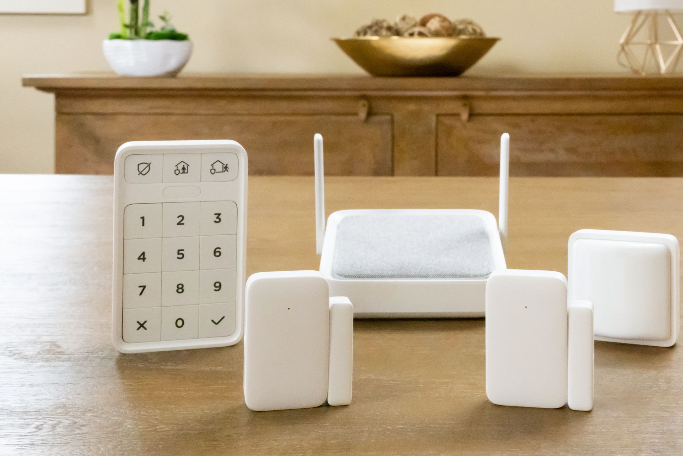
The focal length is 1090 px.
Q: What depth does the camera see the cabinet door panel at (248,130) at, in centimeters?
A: Roughly 206.0cm.
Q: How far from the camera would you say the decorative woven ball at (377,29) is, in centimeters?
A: Roughly 206.1cm.
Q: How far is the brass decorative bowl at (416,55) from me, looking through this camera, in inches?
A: Roughly 79.6in.
